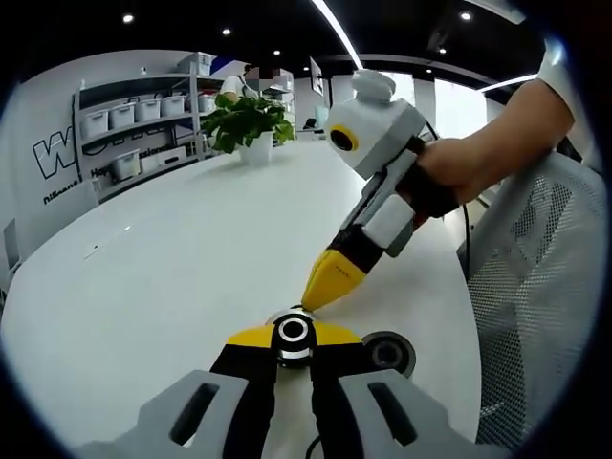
nearer the camera, the spot at column 206, row 164 or the spot at column 295, row 278 - the spot at column 295, row 278
camera range to the spot at column 273, row 275 - 19.8 cm
the spot at column 178, row 130 depth estimate - 210.9 cm
closer to camera (the spot at column 420, row 281 vs the spot at column 149, row 206) - the spot at column 420, row 281
